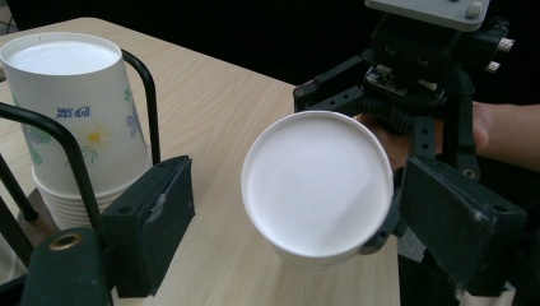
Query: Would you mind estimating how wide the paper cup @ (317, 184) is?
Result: Around 5.2 centimeters.
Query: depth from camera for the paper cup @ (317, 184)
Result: Around 10.0 centimeters.
